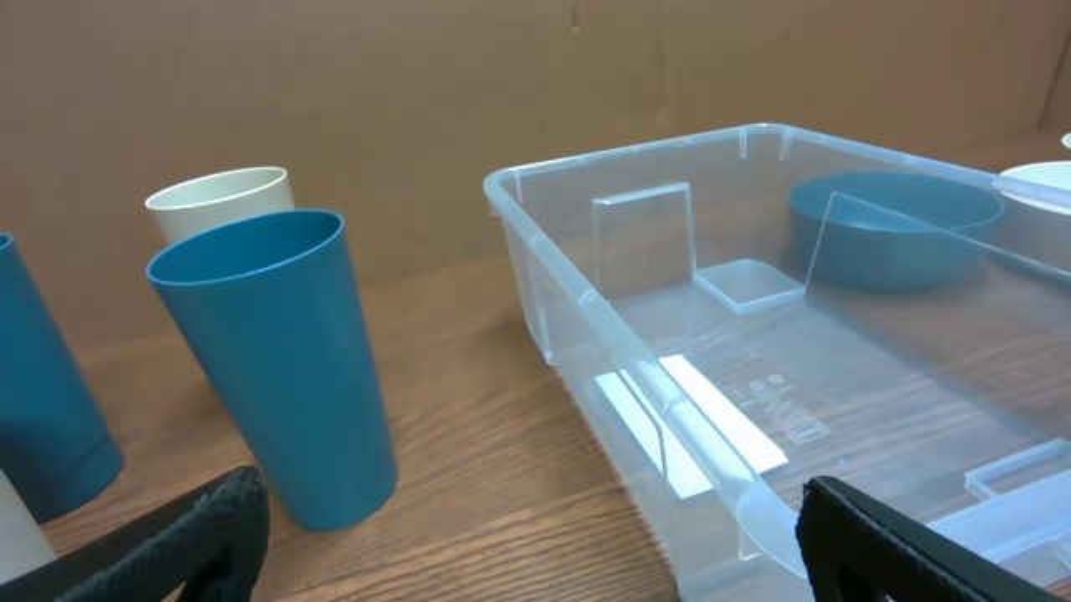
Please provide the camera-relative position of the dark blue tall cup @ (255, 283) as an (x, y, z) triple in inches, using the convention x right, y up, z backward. -4.7, 0.3, -9.0
